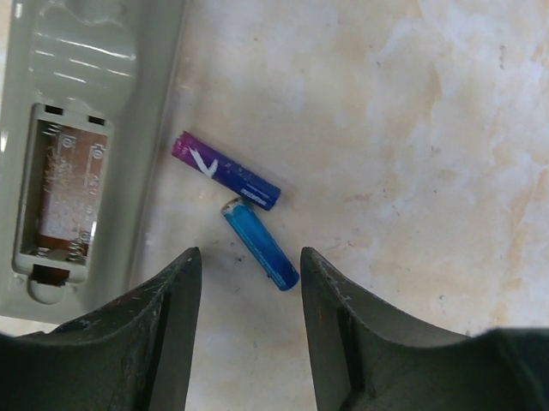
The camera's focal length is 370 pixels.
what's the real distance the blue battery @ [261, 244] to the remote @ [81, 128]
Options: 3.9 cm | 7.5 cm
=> 7.5 cm
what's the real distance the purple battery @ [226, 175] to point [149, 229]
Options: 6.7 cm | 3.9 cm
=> 3.9 cm
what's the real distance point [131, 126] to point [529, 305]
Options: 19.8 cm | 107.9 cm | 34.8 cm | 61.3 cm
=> 19.8 cm
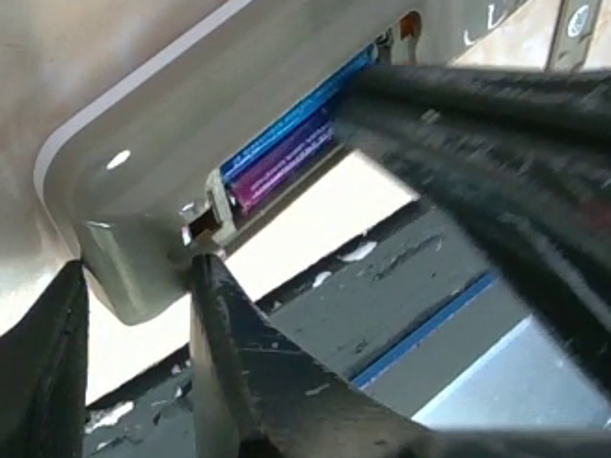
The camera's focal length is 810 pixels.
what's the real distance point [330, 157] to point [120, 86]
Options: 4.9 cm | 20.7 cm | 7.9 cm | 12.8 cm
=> 4.9 cm
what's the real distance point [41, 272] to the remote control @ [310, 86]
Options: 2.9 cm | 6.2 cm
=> 6.2 cm
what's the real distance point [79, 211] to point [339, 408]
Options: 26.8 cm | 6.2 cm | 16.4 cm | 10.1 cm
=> 6.2 cm
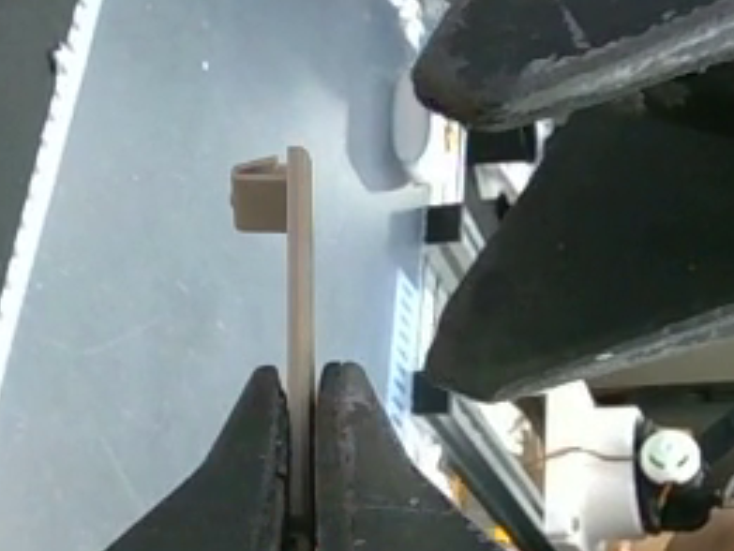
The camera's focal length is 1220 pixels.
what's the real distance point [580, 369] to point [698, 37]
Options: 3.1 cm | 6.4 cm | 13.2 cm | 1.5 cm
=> 6.4 cm
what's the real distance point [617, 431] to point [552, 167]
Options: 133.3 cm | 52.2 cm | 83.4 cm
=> 83.4 cm
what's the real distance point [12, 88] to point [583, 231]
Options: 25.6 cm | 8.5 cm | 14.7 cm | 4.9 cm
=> 25.6 cm
